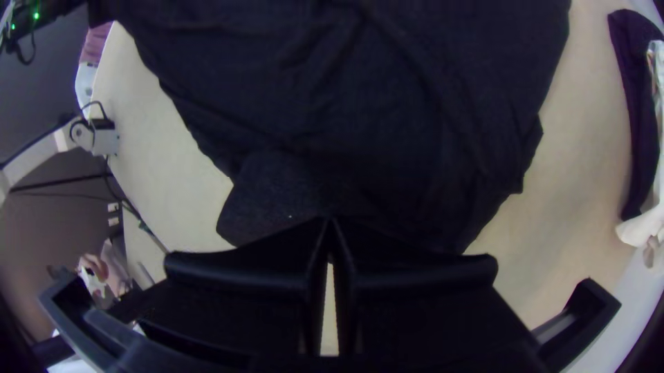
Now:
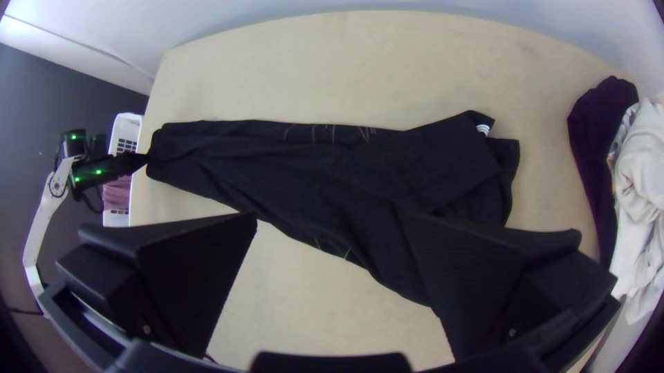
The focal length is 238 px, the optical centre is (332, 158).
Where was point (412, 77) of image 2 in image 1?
out of view
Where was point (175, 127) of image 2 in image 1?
out of view
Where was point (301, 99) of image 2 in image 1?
out of view
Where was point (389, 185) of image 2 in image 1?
out of view
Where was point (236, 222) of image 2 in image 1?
on the gripper
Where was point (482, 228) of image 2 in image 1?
on the gripper
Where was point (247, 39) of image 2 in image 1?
out of view
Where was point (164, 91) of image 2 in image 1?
out of view
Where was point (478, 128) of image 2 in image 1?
out of view
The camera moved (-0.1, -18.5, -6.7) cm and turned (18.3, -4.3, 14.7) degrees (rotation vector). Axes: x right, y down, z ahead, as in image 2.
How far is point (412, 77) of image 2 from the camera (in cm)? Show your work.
Match in image 1: out of view, so can't triangulate
Estimated depth ≈ 28.4 cm
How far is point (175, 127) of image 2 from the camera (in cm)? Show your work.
Match in image 1: out of view, so can't triangulate
Estimated depth ≈ 44.9 cm
